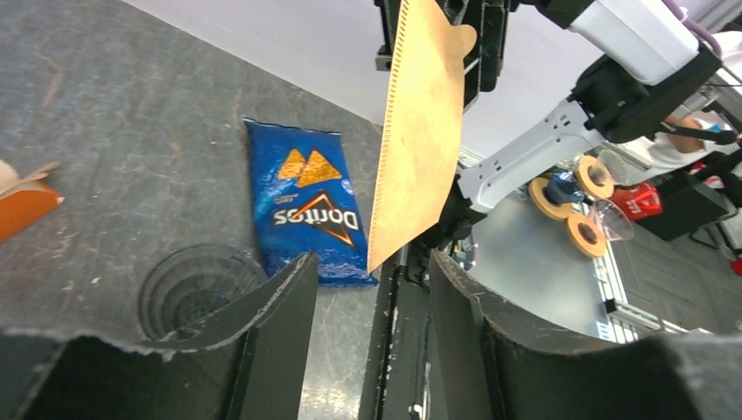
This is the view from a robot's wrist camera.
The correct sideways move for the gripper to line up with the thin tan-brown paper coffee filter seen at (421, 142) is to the right.
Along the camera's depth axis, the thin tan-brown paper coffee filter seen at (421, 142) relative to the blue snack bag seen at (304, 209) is closer.
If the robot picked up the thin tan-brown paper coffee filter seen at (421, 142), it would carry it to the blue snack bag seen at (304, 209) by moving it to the left in the frame.
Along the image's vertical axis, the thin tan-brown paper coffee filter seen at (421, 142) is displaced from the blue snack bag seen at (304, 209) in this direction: up.
